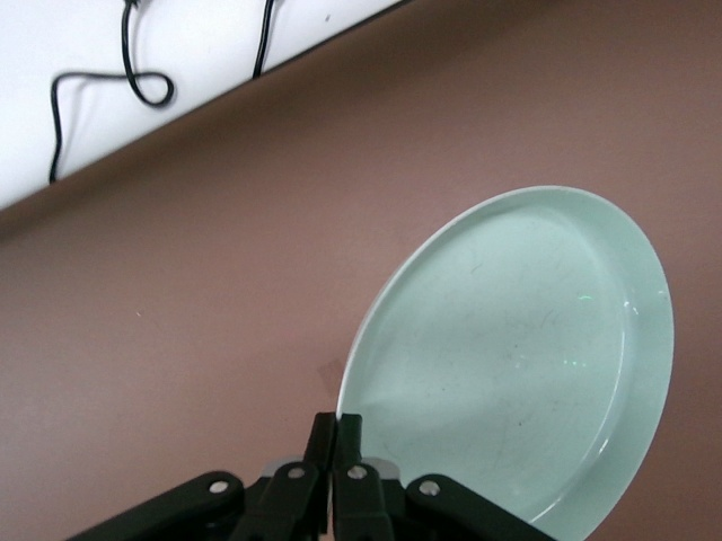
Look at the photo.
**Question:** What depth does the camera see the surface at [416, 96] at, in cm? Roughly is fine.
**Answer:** The camera is separated from the surface at [416, 96] by 36 cm.

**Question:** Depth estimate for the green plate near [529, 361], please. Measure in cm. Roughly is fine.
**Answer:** The green plate near [529, 361] appears at a camera distance of 19 cm.

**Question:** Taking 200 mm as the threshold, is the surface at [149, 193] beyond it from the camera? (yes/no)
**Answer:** Yes.

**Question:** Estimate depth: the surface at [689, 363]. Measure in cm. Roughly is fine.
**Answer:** From where the picture was taken, the surface at [689, 363] is about 32 cm away.

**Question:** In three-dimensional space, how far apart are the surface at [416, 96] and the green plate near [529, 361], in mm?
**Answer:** Taking depth into account, the surface at [416, 96] and the green plate near [529, 361] are 258 mm apart.

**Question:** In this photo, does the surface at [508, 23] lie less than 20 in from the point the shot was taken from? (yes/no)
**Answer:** Yes.

